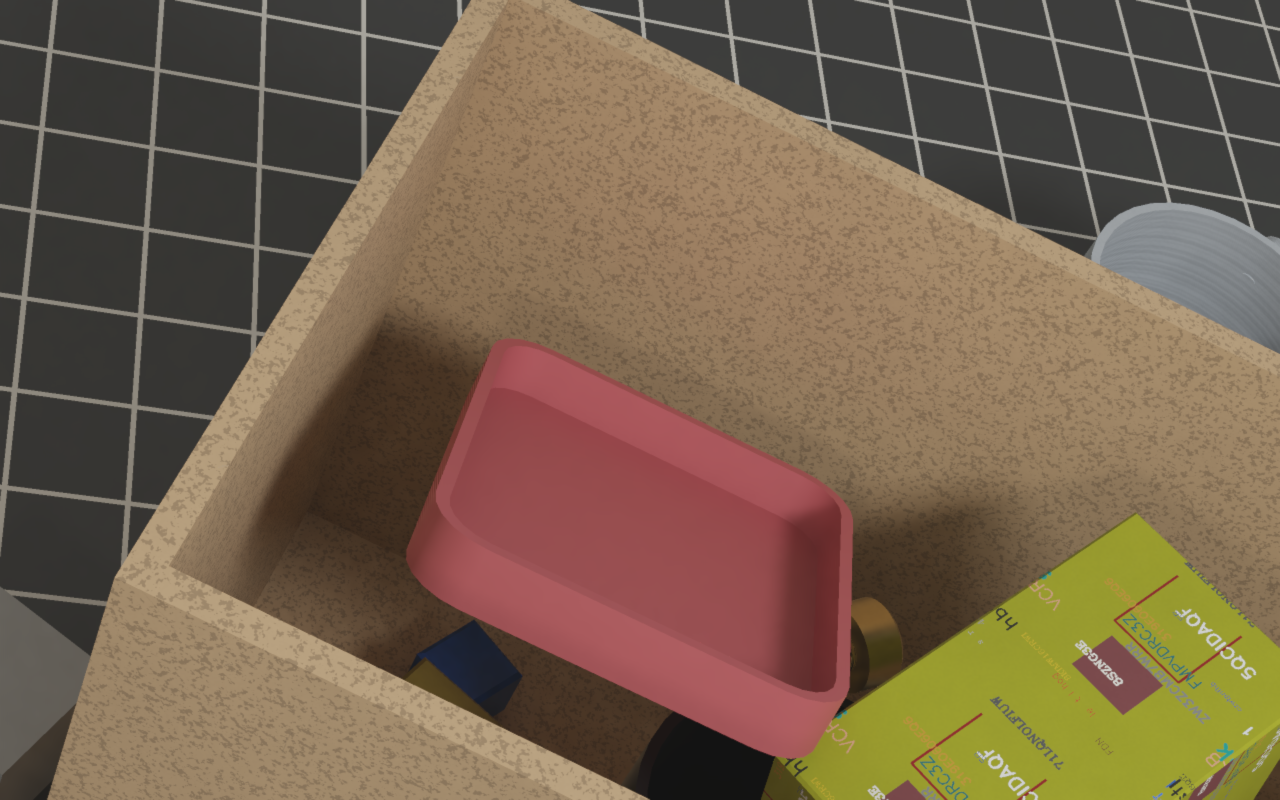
Prompt: I want to know how far the tray near (643, 548) is from the spot at (503, 78).
A: 4.7 inches B: 2.3 inches C: 1.1 inches D: 10.0 inches
Response: A

Prompt: Seen from the camera, which is farther off, the tray near (643, 548) or the spot at (580, 1)?
A: the spot at (580, 1) B: the tray near (643, 548)
Response: A

Prompt: depth check: the spot at (1242, 293) vs the spot at (176, 569), which is farther
A: the spot at (1242, 293) B: the spot at (176, 569)
Response: A

Prompt: How much distance separates the camera from the spot at (666, 507)?
A: 40.5 inches B: 69.4 inches C: 23.7 inches D: 118.8 inches
Response: C

Prompt: Quick one: depth of the spot at (1258, 563)?
A: 12.1 inches B: 25.2 inches
Response: B

Prompt: Measure the straight-line distance from the spot at (666, 507) to the spot at (176, 569).
A: 3.1 inches B: 6.1 inches
Response: B

Prompt: Give me the direct distance from the spot at (1258, 563) to the spot at (580, 1).
A: 41.9 inches B: 25.4 inches C: 9.3 inches D: 15.3 inches
Response: D

